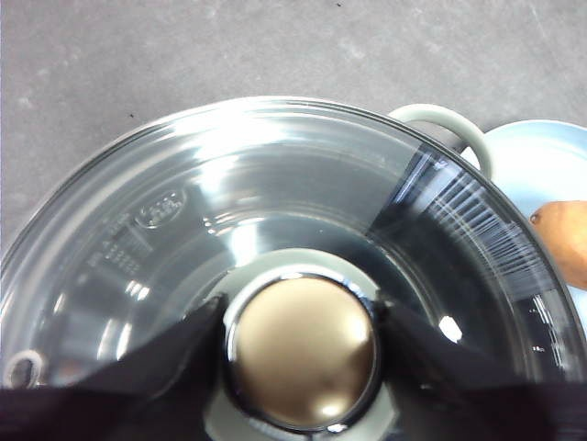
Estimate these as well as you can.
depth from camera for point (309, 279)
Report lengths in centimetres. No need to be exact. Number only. 11
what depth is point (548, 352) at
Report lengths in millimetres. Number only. 180
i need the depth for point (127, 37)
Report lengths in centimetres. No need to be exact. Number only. 39
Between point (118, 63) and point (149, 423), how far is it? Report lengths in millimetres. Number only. 374
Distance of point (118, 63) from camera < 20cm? no
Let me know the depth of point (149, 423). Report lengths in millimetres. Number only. 81
